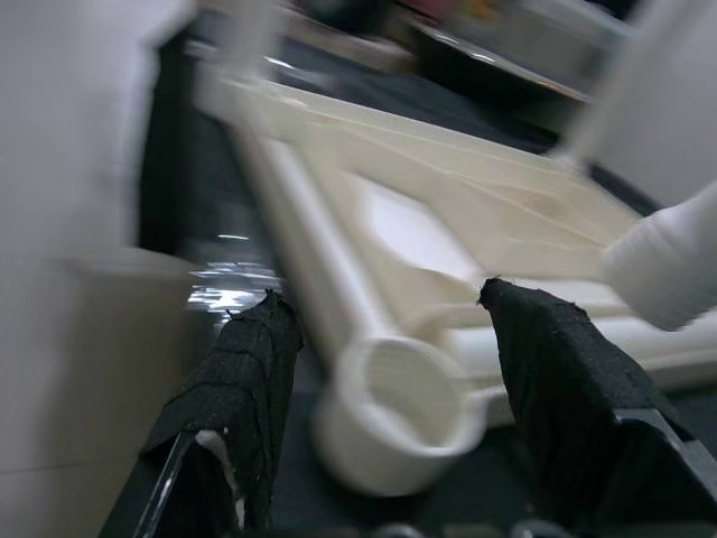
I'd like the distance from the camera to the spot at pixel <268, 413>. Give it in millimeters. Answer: About 77 millimeters.
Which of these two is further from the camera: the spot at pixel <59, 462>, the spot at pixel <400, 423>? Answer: The spot at pixel <59, 462>.
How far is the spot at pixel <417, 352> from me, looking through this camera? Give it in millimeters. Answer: About 177 millimeters.
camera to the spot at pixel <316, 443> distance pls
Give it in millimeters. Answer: About 193 millimeters.
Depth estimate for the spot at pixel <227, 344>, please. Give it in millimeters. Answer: About 79 millimeters.
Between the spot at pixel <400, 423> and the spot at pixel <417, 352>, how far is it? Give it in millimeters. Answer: About 27 millimeters.
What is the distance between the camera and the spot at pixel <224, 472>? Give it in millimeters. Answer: About 63 millimeters.
